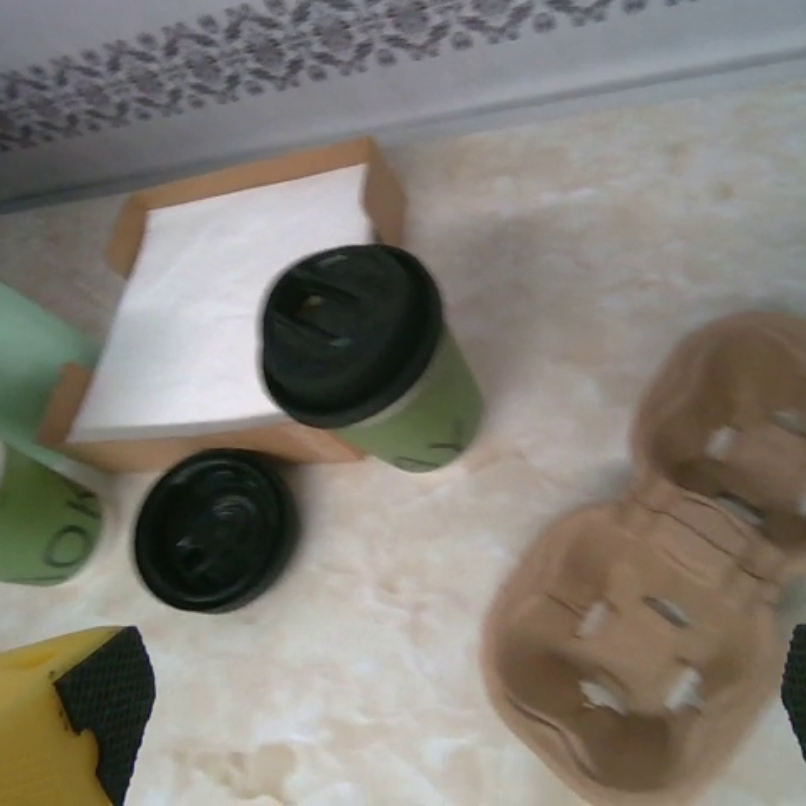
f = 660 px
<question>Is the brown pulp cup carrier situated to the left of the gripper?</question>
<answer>No</answer>
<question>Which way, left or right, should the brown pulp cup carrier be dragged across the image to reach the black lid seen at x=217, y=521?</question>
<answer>Left</answer>
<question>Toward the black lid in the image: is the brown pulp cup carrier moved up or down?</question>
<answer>Up</answer>
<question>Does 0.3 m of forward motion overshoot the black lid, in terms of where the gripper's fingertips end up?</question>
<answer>Yes</answer>
